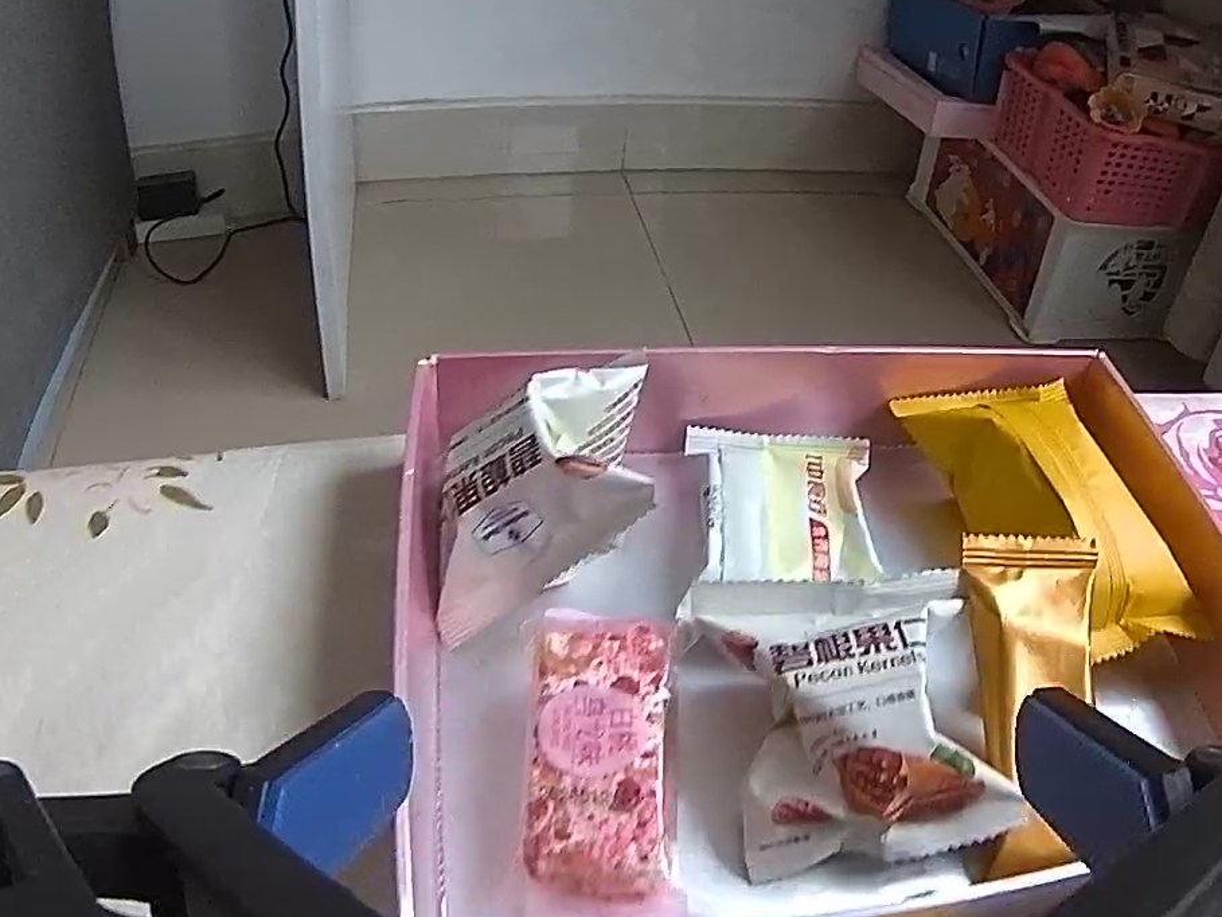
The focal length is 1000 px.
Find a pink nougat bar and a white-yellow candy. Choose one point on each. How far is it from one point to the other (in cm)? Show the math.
Pink nougat bar: pixel (596, 764), depth ≈ 23.7 cm
White-yellow candy: pixel (789, 495), depth ≈ 32.6 cm
Offset in the image plane ≈ 8.3 cm
Depth offset = 32.6 - 23.7 = 8.9 cm
Distance = sqrt(offset in the image plane^2 + depth offset^2) = sqrt(8.3^2 + 8.9^2) = 12.2 cm
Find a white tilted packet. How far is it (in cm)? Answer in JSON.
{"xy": [531, 508], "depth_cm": 27.3}
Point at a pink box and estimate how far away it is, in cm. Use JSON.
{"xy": [429, 495], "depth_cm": 29.2}
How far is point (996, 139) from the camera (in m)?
1.037
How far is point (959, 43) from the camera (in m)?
1.011
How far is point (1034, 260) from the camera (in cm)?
101.7
